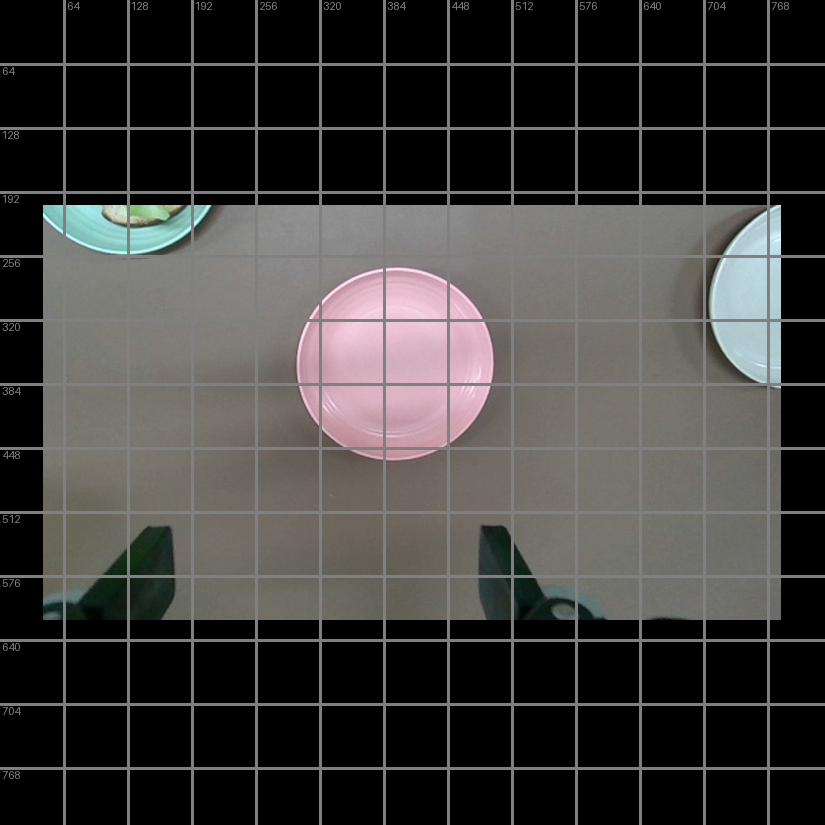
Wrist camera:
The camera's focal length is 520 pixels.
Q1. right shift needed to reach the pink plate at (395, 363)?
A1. yep

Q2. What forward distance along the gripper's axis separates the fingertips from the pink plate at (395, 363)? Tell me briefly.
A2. Approx. 38.1 cm.

